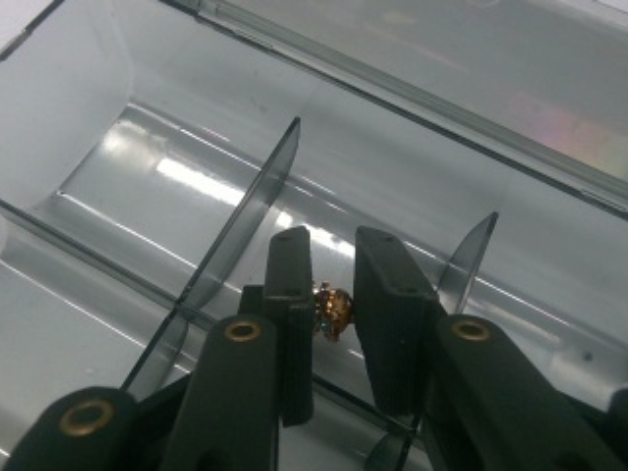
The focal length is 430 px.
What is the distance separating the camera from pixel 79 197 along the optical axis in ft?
0.415

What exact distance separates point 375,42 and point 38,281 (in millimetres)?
142

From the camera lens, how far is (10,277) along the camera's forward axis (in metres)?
0.115

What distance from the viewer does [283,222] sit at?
133mm

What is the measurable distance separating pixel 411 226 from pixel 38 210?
11.5cm

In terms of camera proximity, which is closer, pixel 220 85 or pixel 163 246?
pixel 163 246

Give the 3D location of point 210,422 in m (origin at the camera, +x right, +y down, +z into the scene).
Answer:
(-0.011, 0.021, 0.047)

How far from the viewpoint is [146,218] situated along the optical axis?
0.127 metres

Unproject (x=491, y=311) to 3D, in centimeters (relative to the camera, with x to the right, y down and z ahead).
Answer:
(5.2, 2.2, 13.0)

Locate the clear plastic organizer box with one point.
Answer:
[163, 177]

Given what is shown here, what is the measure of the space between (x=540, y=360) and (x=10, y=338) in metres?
0.148

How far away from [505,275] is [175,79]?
127 mm

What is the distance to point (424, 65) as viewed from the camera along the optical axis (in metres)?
0.161

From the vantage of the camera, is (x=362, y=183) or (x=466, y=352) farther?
(x=362, y=183)

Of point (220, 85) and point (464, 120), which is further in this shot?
point (220, 85)

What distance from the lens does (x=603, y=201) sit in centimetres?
9.9

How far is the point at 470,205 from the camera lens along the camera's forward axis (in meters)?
0.143

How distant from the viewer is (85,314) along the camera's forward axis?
0.115 meters
